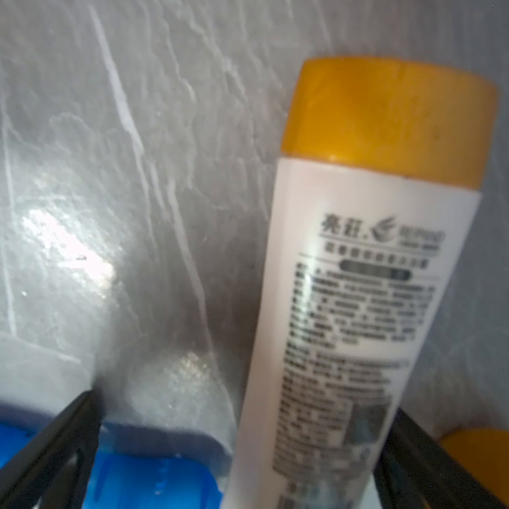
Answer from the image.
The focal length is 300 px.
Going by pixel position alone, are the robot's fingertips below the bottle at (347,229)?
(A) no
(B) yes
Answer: (B) yes
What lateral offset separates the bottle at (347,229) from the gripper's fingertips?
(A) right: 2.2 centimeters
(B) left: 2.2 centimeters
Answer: (A) right: 2.2 centimeters
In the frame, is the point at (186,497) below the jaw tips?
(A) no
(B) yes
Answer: (B) yes
